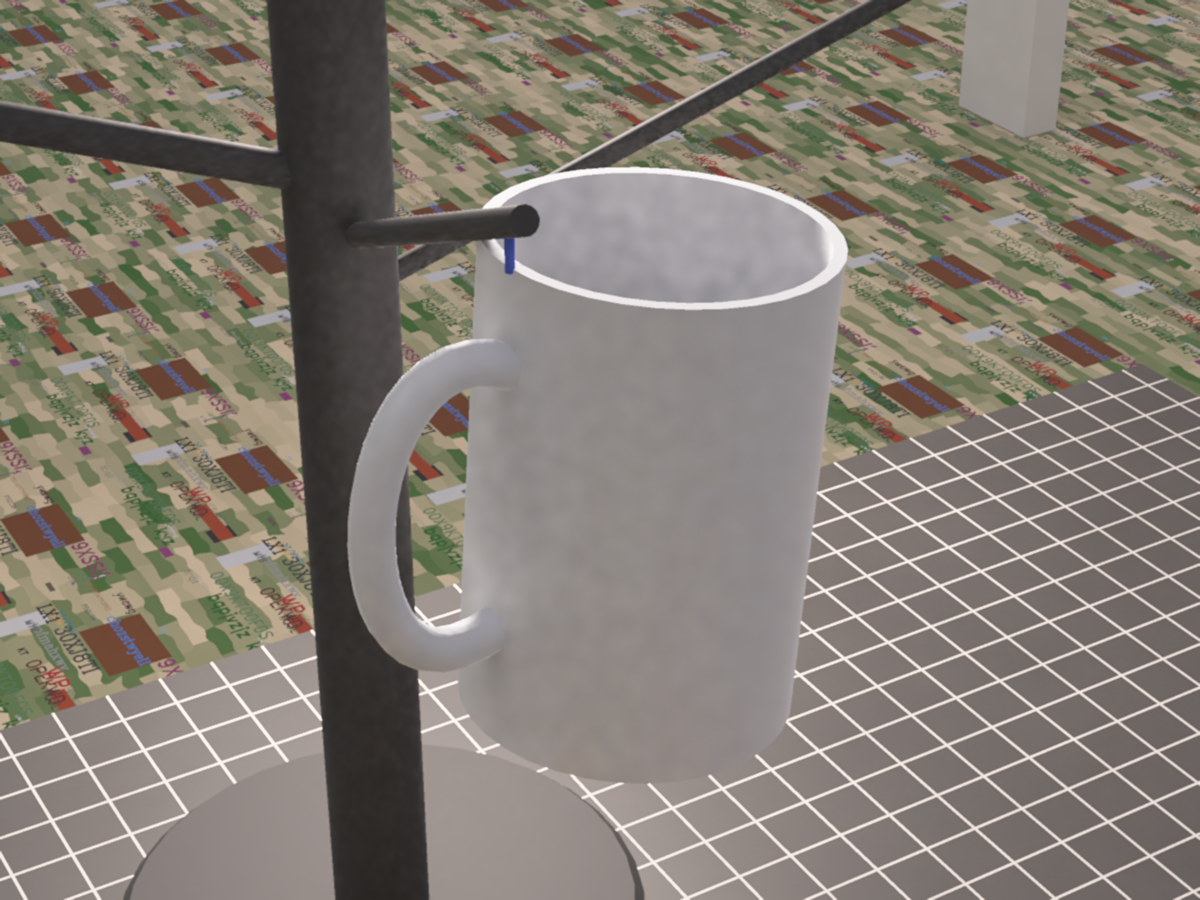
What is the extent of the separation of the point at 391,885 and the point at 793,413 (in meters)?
0.25

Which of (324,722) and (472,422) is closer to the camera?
(472,422)

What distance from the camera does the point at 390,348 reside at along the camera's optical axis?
575 mm

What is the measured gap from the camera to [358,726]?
62.7cm

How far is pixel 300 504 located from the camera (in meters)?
2.21

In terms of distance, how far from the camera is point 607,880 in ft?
2.24

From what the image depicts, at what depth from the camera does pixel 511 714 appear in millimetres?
506

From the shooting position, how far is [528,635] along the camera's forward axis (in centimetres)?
49.4

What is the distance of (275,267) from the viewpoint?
8.764 ft

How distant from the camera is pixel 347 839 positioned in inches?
25.60

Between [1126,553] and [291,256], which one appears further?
[1126,553]

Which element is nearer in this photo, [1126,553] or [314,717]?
[314,717]

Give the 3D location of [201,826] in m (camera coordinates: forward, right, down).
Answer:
(0.706, -0.124, 0.117)

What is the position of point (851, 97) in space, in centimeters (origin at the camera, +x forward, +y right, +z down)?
(313.8, 34.7, -48.6)

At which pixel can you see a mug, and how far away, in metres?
[624,473], 0.468 metres

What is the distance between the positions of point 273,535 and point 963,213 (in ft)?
3.48

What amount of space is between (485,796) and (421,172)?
225.2 cm

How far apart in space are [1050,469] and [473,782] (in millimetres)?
312
